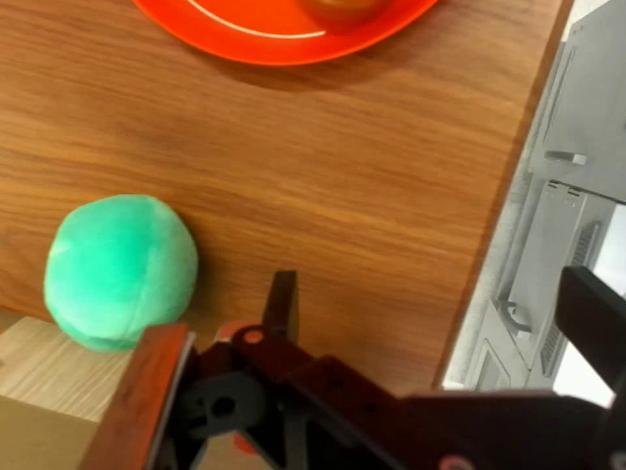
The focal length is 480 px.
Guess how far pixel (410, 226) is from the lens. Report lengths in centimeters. 22.3 centimetres.
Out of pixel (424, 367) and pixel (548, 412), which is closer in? Pixel (548, 412).
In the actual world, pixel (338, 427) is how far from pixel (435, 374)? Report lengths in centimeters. 16.7 centimetres.
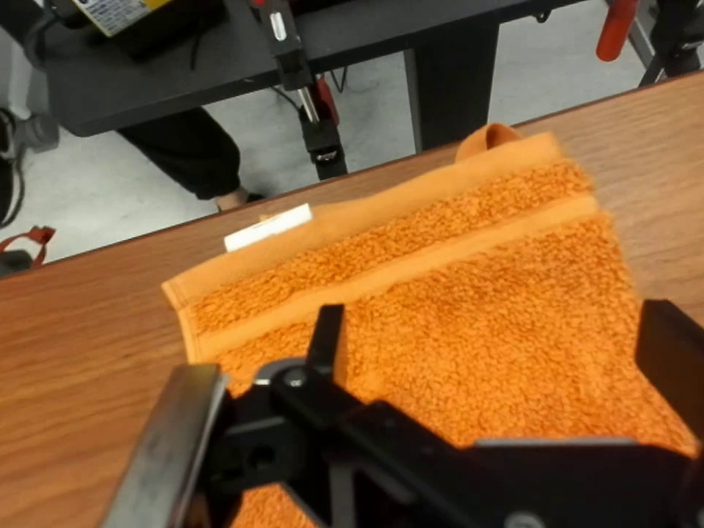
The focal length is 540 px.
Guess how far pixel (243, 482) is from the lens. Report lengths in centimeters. 11.4 centimetres.
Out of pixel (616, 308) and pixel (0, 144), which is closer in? Pixel (616, 308).
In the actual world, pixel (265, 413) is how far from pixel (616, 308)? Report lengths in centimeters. 16.6 centimetres.
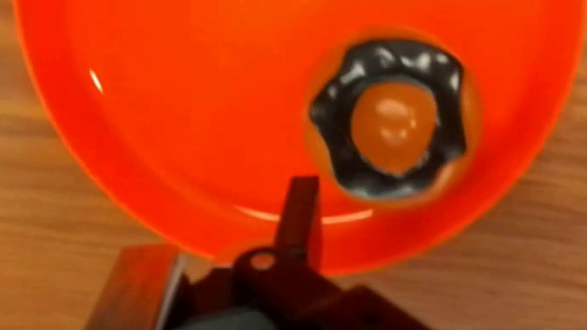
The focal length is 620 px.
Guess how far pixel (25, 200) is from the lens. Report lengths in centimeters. 25.2 centimetres.
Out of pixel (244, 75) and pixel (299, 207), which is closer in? Pixel (299, 207).
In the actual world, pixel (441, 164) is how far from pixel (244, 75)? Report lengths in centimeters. 7.9 centimetres.
